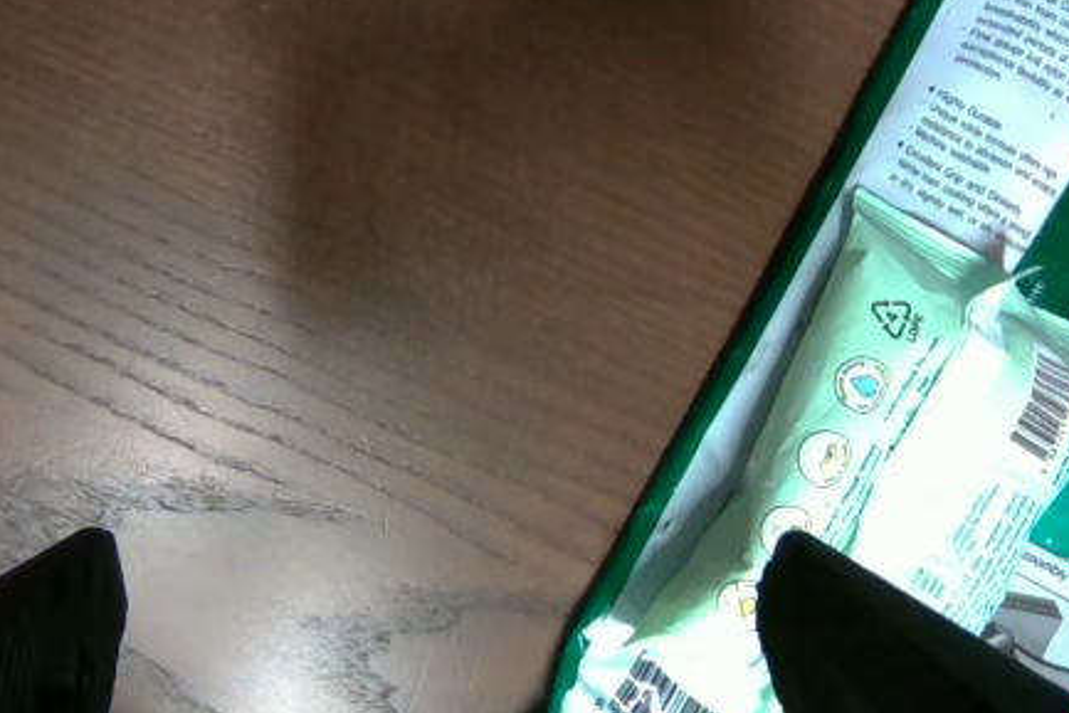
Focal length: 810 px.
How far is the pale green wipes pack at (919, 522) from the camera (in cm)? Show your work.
Actual size ≈ 7.0 cm
Edges: (759, 434), (1012, 574)
Size in pixels = √((1012 − 759)² + (574 − 434)²) = 289 px
Depth = focal length × actual size / size in pixels = 810 × 7.0 / 289 = 19.6 cm
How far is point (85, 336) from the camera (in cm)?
19.2
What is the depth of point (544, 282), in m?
0.202
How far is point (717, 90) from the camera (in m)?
0.200
